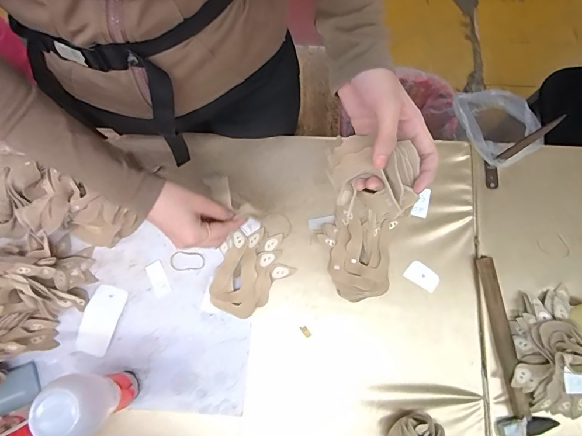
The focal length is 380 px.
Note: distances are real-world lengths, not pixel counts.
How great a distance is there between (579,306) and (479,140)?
29.0 cm

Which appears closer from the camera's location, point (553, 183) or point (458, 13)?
point (553, 183)

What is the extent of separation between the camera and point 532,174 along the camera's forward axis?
61.1cm

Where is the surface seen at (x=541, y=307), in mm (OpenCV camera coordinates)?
(370, 132, 549)

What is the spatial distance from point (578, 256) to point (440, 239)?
212 millimetres

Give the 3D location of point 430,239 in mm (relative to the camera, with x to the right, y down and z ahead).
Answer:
(229, 36, 609)

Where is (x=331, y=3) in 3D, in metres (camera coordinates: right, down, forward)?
(0.038, -0.200, 0.343)

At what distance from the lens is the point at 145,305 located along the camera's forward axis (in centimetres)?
58.6

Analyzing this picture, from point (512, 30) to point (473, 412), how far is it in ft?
4.644

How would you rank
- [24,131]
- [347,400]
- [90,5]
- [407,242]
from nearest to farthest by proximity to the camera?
[90,5] < [24,131] < [347,400] < [407,242]

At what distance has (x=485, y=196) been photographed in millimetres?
611

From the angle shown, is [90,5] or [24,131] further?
[24,131]

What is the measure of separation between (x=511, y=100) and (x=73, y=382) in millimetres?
842

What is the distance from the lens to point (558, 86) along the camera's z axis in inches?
34.17

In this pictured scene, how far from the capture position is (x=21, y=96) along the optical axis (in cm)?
37.2

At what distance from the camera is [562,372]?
499 millimetres

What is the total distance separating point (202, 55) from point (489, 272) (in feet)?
1.659

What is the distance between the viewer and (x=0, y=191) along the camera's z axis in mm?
595

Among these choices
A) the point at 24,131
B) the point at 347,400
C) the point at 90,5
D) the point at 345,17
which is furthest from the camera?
the point at 347,400

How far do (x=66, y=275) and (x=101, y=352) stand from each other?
12.7 centimetres

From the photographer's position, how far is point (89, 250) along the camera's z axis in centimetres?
61.2

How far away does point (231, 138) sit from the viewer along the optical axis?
64.6 centimetres
